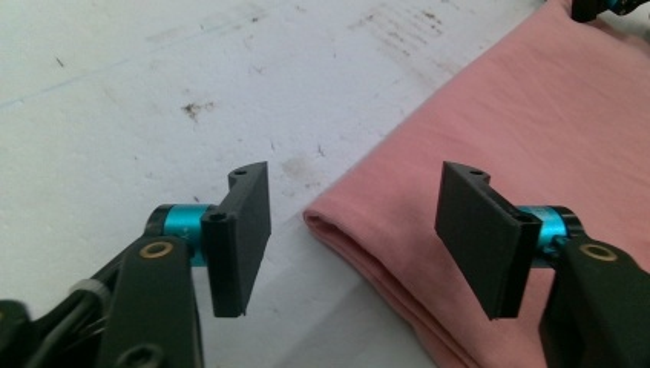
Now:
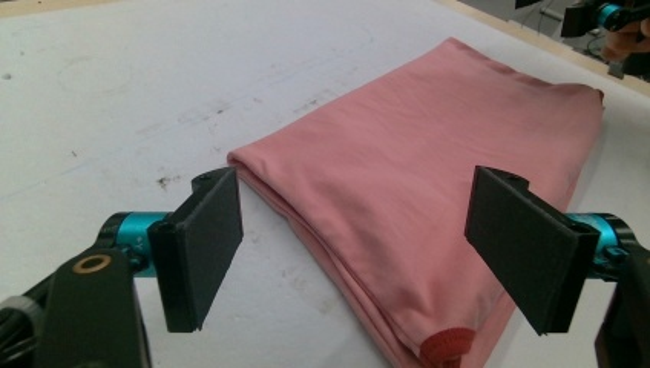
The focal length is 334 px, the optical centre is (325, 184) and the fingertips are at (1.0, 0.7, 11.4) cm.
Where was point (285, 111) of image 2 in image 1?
[338, 26]
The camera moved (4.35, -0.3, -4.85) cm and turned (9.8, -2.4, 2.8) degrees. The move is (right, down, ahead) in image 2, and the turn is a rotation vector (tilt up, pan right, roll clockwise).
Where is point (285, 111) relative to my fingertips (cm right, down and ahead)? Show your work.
Same point in image 1: (338, 26)
Lens distortion: small
With the camera's turn undone = (338, 26) rotated by (-9.8, 2.4, -2.8) degrees = (345, 90)
Disparity in x = 345 − 285 = 60 px
Pixels from centre = 345 − 325 = 20 px
Depth = (focal length × move right − pixels from centre × move ahead) / disparity = (334 × 4.35 − 20 × (-4.85)) / 60 = (1452.9 − (-97)) / 60 = 1549.9 / 60 = 25.8 cm
Right of the camera = (x − centre x) × depth / focal length = (285 − 325) × 25.8 / 334 = -3.1 cm
Down from the camera = (y − centre y) × depth / focal length = (111 − 184) × 25.8 / 334 = -5.6 cm
From the fingertips = (right, down, depth) − fingertips = (-3.1, -5.6, 25.8) − (1.0, 0.7, 11.4) = (-4.1, -6.3, 14.4) cm
Between the fingers? no
